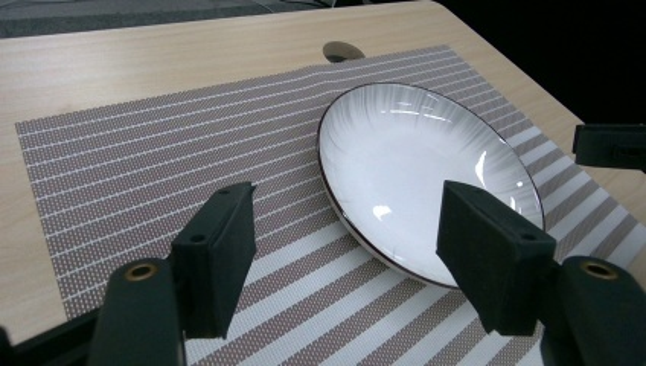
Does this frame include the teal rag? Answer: no
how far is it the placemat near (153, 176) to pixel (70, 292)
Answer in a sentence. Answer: distance from the placemat near (153, 176) to pixel (70, 292) is roughly 8.0 cm
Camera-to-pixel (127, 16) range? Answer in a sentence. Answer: The distance from the camera to pixel (127, 16) comes out to 123.9 cm.
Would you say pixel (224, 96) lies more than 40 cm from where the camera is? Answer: no
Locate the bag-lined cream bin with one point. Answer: I can't find the bag-lined cream bin in this picture.
